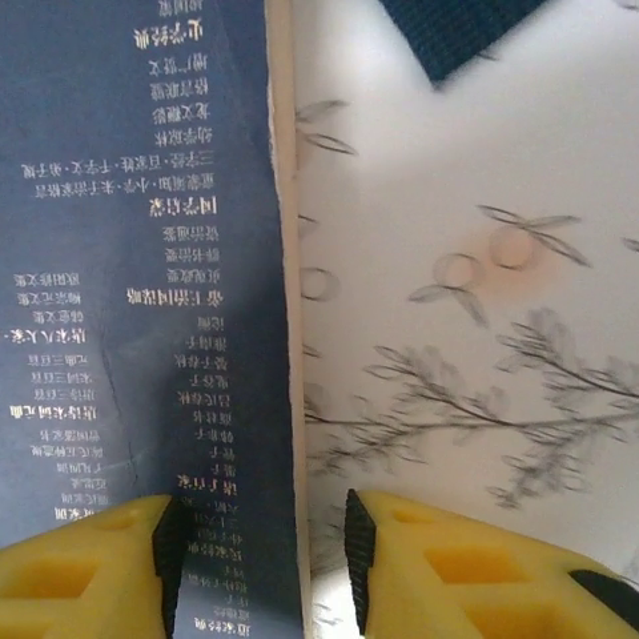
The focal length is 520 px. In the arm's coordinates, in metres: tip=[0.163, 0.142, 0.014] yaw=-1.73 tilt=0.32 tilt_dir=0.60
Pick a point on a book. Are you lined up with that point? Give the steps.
Book: pixel (53, 266)
Spot straight below the gripper: (263, 517)
Offset right in the image ≈ -0.031 m
Offset up in the image ≈ 0.046 m
Image right, in the arm's axes = (cos(yaw), sin(yaw)) = (cos(-1.73), sin(-1.73)) = (-0.159, -0.987)
Image up, in the arm's axes = (-sin(yaw), cos(yaw)) = (0.987, -0.159)
Move = offset right × image right + offset up × image up = -0.031 × (-0.159, -0.987) + 0.046 × (0.987, -0.159) = (0.050, 0.023) m
Goal = tip + move = (0.163, 0.142) + (0.050, 0.023) = (0.213, 0.165) m
Distance to move = √(0.050² + 0.023²) = 0.055 m
Lined up (within 0.02 m)? 0.055 ≥ 0.02, so no
